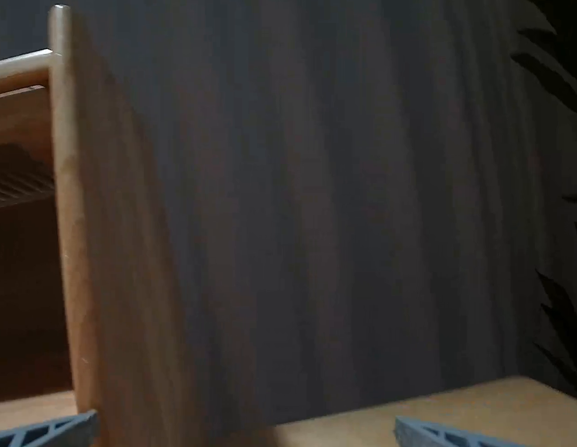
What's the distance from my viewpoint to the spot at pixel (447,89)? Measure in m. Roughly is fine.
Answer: 1.14 m
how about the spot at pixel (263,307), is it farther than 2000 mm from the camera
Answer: no
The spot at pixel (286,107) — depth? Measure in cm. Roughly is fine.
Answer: 109 cm
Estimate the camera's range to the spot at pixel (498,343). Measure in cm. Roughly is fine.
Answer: 112 cm
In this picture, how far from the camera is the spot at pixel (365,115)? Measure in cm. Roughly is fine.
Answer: 111 cm
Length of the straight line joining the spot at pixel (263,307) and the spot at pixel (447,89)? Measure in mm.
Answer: 714 mm
